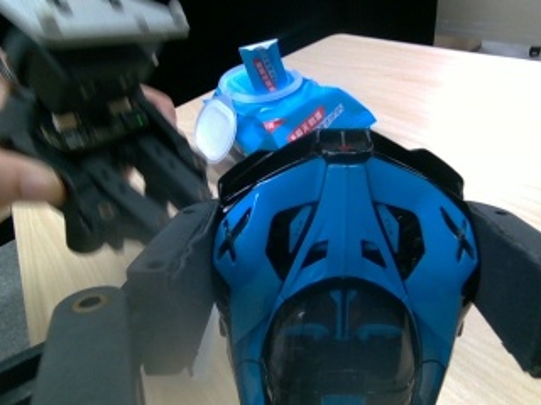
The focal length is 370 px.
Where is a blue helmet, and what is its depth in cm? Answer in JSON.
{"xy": [345, 248], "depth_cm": 7.3}
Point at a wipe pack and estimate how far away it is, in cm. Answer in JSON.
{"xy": [269, 105], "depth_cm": 35.1}
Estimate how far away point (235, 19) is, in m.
0.87
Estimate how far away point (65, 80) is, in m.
0.13
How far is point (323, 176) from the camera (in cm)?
7.5
